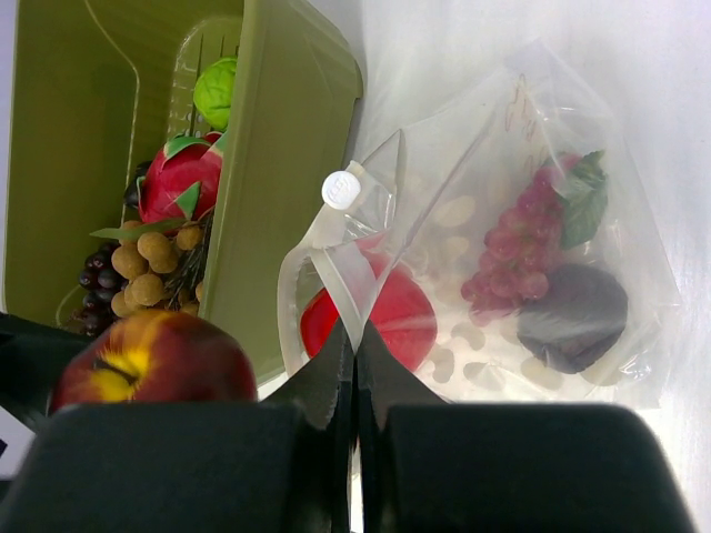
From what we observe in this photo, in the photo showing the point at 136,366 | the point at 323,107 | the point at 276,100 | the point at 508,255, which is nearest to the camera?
the point at 136,366

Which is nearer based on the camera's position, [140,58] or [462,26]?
[462,26]

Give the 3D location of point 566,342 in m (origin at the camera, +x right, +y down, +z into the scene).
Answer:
(0.139, 0.048, 0.293)

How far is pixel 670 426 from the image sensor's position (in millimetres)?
295

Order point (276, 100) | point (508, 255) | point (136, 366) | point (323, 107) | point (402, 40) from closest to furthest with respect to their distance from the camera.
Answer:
point (136, 366)
point (276, 100)
point (508, 255)
point (323, 107)
point (402, 40)

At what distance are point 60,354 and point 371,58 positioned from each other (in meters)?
0.329

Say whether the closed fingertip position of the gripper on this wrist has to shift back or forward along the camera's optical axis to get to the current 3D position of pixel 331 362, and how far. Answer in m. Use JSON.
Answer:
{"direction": "back", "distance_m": 0.047}

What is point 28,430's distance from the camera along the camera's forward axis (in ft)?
0.505

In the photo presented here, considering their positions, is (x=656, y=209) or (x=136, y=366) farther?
(x=656, y=209)

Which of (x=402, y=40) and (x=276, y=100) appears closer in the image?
(x=276, y=100)

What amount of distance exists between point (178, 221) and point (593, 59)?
0.332 meters

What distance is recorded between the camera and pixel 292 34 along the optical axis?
277 mm

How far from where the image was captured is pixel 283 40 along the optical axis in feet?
0.878

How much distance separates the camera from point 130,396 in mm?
149

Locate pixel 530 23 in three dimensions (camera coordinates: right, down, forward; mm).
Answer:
(126, -183, 319)

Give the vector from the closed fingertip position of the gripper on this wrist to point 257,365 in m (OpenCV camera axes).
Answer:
(-0.082, 0.058, 0.205)

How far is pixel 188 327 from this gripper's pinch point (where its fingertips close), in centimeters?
6.8

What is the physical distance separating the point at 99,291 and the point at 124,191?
121 mm

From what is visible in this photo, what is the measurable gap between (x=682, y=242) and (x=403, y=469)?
0.329m

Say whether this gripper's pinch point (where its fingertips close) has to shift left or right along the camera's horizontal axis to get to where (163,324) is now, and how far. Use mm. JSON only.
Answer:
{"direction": "left", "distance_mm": 73}

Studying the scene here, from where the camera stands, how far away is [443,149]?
342 millimetres

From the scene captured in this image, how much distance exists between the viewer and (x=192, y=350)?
0.524ft

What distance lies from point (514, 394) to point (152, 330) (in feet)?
0.806

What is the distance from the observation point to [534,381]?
0.302 meters

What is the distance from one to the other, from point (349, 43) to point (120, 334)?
33.6 centimetres

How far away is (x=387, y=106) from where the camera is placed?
0.380 m

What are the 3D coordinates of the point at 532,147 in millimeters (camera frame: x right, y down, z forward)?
(126, -91, 317)
